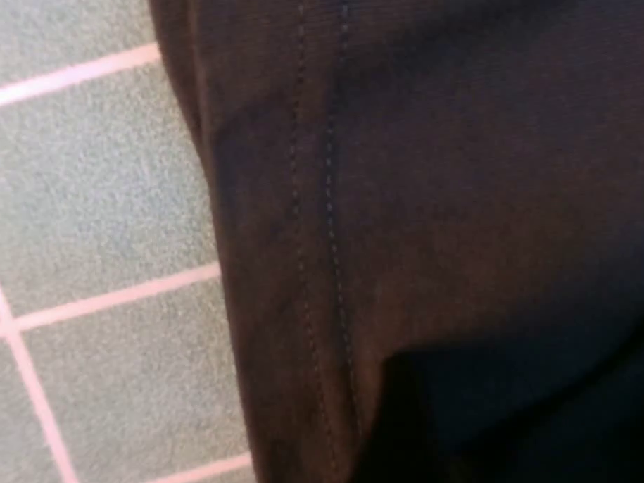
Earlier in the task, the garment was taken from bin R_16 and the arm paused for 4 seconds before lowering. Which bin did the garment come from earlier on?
Bin R_16
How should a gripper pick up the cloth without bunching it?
Pinch the edge gently, then lift slowly.
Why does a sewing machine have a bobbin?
It holds the lower thread that locks with the upper thread to form each stitch.
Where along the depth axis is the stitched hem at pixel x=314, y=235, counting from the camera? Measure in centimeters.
11.3 cm.
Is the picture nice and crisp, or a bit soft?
It is a bit soft, and the lower right is lost in deep shadow.
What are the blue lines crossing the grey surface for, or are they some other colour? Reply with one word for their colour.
Pink
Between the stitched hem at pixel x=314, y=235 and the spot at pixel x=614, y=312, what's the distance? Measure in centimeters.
5.7 cm.
